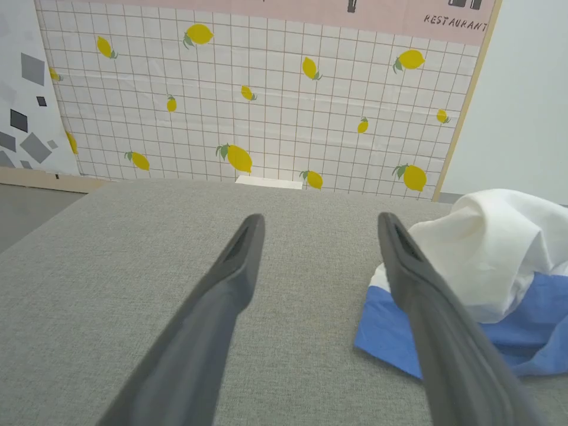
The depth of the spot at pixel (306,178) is 98.1 cm.
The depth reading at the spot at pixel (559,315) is 19.2 cm.
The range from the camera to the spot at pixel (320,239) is 33.5 cm.
